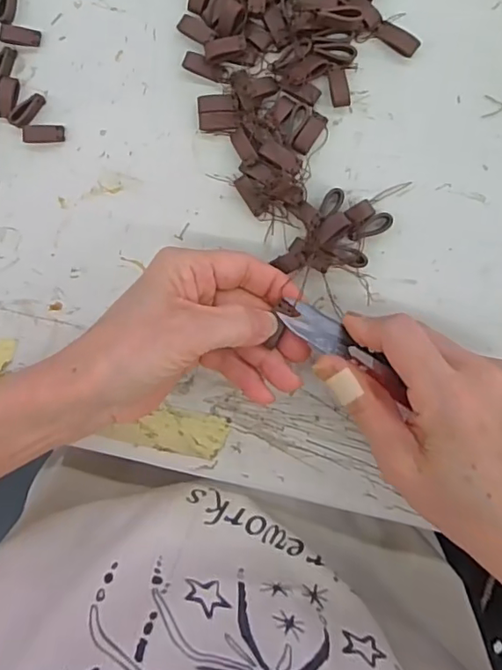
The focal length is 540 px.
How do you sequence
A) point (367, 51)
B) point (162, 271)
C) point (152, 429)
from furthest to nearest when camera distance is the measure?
point (152, 429) > point (367, 51) > point (162, 271)

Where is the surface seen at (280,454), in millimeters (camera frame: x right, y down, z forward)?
(14, 59, 318)

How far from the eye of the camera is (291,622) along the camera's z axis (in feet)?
0.991

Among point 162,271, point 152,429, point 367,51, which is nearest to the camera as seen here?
point 162,271

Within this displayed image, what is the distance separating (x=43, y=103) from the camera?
28.0cm

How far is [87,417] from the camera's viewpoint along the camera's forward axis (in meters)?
0.252

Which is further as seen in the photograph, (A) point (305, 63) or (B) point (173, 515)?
(B) point (173, 515)

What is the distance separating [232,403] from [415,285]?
0.118 metres

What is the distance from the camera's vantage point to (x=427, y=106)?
279 millimetres

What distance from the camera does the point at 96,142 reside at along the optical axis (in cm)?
28.8

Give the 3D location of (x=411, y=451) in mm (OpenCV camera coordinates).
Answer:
(65, 44, 250)

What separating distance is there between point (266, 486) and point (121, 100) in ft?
0.751

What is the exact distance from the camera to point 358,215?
11.11 inches

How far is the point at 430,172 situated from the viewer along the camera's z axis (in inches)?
11.31

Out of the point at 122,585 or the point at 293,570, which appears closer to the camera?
the point at 122,585

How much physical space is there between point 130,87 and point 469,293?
218 millimetres

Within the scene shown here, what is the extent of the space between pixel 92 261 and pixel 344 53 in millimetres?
183

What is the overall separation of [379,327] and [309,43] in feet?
0.500

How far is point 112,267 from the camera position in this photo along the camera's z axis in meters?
0.301

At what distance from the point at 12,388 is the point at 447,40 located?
282 mm

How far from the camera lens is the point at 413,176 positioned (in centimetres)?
28.7

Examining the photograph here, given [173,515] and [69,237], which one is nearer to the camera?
[69,237]

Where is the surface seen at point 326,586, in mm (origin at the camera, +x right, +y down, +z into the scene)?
(39, 131, 344)
